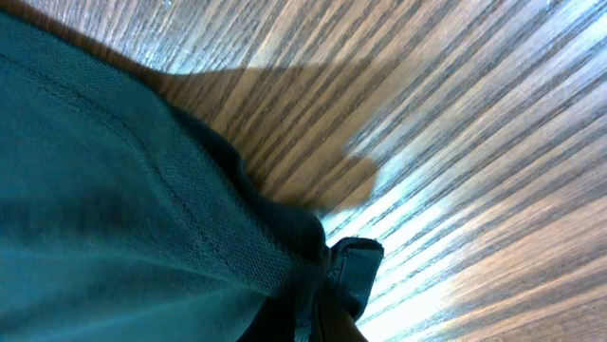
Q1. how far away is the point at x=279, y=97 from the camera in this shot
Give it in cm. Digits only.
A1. 9.2

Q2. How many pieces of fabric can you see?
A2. Just one

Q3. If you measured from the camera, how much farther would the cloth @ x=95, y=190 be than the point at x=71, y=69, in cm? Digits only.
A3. 2.2

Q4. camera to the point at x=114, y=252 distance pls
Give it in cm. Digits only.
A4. 11.9

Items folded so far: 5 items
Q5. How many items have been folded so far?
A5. So far, 5 items have been folded.

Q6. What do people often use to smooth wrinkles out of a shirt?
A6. A clothes iron

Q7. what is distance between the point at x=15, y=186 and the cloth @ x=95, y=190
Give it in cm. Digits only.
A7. 4.4

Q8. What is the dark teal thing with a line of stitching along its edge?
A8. It is a piece of fabric, possibly a garment.

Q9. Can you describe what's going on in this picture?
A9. A dark teal piece of fabric lies bunched up on a surface with a striped wood grain. Light shines across the surface, and the fabric casts a shadow on it. Dark gripper tips can be seen at the bottom edge.

